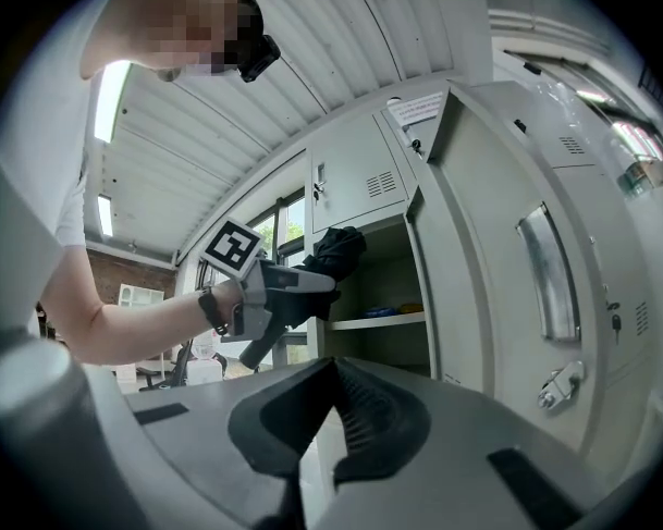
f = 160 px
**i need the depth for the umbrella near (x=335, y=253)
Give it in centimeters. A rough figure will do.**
27cm.

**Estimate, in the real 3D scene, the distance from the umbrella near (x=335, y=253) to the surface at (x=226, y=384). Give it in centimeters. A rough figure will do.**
23cm.

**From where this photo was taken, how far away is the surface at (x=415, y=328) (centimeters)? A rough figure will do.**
58cm.

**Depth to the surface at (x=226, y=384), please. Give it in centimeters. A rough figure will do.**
6cm.

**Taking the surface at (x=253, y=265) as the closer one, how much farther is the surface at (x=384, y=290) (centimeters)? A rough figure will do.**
48cm.

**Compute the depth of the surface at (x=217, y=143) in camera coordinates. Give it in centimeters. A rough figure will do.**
130cm.

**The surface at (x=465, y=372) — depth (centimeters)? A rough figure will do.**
14cm.

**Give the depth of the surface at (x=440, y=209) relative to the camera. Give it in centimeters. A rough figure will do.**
18cm.

